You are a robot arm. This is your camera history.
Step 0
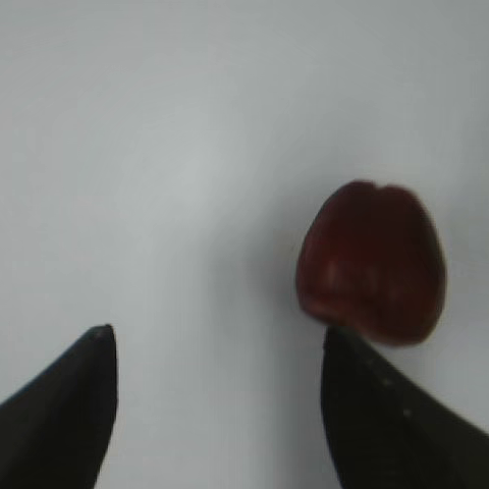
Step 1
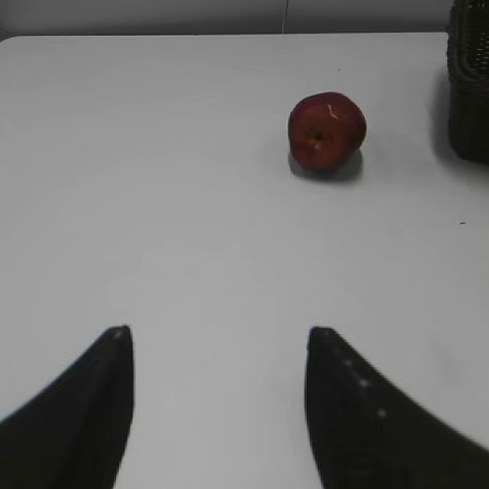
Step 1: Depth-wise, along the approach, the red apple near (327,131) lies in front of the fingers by 36.0 centimetres.
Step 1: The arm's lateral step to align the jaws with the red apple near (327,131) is 10.2 centimetres right.
